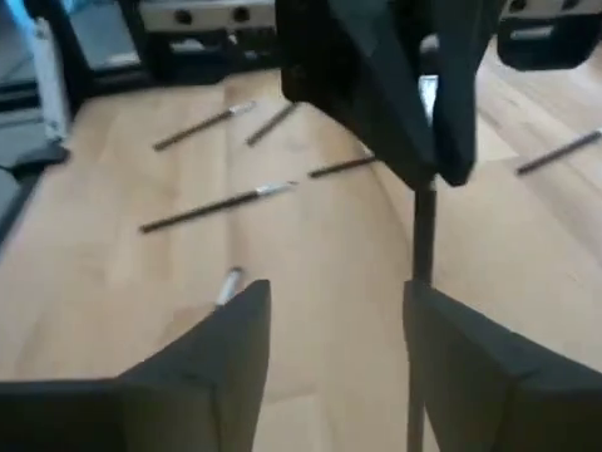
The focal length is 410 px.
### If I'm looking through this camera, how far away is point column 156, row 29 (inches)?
~5.9 in

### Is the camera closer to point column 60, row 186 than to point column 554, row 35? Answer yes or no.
No

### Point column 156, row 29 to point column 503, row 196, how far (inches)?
~11.5 in

